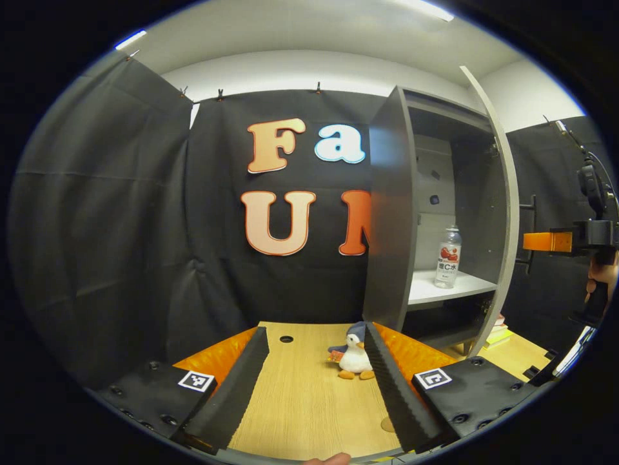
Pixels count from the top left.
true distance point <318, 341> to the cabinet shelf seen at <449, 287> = 55.4 cm
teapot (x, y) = not in the image
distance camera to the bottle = 47.9 cm
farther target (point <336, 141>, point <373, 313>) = point <336, 141>
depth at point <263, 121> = 87.5 cm
